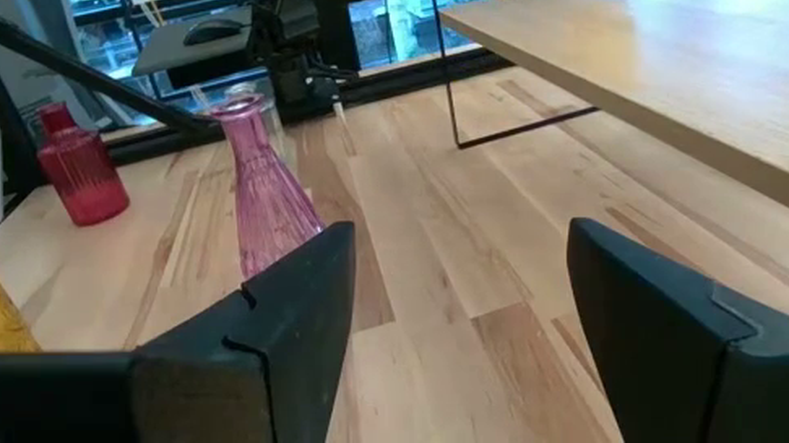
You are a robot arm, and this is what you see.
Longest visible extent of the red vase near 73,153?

It's about 0.129 meters long.

